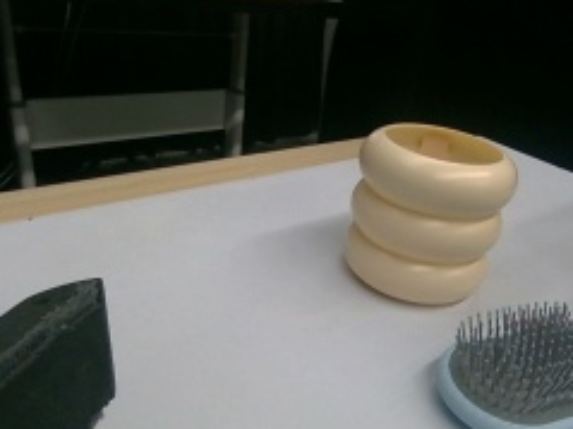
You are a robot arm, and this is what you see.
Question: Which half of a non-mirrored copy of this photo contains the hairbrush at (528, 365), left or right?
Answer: right

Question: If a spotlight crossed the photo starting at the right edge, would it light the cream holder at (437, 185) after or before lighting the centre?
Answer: before

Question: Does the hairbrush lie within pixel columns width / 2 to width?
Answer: yes

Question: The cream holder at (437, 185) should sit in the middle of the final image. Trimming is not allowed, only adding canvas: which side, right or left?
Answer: right

